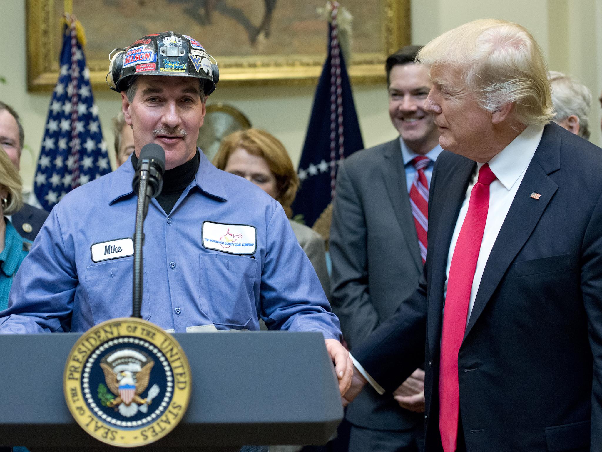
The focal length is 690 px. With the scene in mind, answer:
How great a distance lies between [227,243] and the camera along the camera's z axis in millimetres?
1743

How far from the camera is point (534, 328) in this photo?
5.91 ft

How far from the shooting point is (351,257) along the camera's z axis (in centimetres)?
291

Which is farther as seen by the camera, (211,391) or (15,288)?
(15,288)

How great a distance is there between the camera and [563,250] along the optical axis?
1.76 meters

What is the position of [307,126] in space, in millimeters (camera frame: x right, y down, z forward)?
(49, -771, 5320)

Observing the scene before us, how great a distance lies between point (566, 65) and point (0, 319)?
4.37 metres

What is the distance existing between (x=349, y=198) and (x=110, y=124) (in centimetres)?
286

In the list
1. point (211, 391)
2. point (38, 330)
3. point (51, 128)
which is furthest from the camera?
point (51, 128)

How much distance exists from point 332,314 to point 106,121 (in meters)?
4.07

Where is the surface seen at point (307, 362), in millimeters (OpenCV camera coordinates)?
(11, 225, 1141)

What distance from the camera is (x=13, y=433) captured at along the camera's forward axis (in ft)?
3.74

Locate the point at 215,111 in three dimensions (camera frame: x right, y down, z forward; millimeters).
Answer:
(-657, -879, 5270)

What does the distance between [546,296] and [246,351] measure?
38.2 inches

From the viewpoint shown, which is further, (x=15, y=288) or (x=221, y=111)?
(x=221, y=111)

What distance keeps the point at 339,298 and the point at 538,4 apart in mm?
3275

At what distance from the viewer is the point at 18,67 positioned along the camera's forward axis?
17.3 feet

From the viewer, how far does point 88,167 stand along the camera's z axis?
184 inches

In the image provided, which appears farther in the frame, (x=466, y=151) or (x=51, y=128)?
(x=51, y=128)

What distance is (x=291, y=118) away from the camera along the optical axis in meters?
5.45

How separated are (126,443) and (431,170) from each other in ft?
7.36

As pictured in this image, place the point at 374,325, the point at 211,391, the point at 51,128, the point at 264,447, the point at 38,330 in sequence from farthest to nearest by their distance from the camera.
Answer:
the point at 51,128 > the point at 374,325 > the point at 264,447 > the point at 38,330 > the point at 211,391

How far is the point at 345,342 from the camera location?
120 inches
